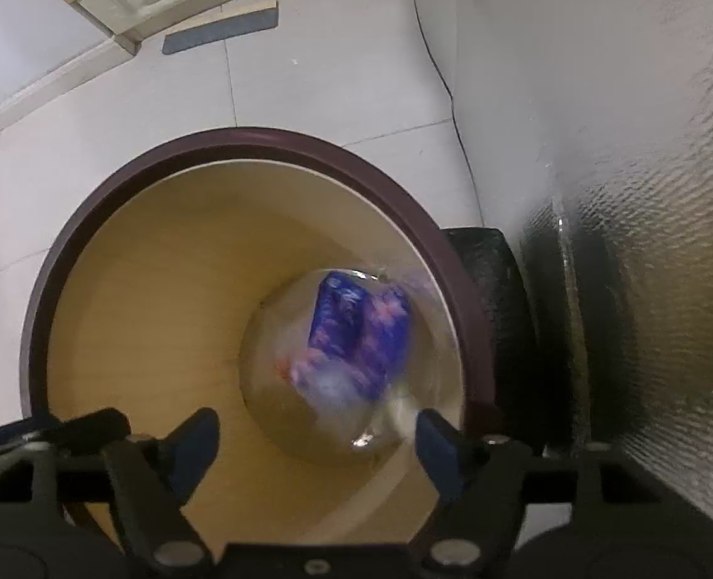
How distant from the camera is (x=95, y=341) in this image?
261mm

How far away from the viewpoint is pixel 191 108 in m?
0.799

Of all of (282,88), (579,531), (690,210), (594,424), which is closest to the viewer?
(579,531)

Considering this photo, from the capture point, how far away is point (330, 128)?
74.2 cm

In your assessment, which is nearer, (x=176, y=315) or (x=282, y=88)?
(x=176, y=315)

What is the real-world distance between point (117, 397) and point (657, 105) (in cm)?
32.8

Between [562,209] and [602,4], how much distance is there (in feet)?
0.508

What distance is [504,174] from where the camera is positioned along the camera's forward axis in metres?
0.436

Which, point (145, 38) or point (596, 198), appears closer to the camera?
point (596, 198)

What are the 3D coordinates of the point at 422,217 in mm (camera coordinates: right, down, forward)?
(28, -31, 197)

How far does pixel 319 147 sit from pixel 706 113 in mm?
158

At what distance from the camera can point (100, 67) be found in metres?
0.836

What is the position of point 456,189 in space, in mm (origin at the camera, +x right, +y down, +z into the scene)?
(151, -151, 692)

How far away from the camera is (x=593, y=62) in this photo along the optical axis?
0.574ft

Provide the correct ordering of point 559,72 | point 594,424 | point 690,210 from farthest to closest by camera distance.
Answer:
point 594,424 > point 559,72 > point 690,210

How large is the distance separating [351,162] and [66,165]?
92.0 cm

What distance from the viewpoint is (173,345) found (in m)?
0.334

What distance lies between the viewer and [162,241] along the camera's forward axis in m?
0.277

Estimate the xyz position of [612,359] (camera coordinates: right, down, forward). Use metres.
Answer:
(0.145, 0.038, 0.236)

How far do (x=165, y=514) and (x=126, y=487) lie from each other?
0.49 inches

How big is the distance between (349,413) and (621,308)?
0.805 ft

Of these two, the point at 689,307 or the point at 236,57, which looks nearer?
the point at 689,307

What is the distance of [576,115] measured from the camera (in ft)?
0.715
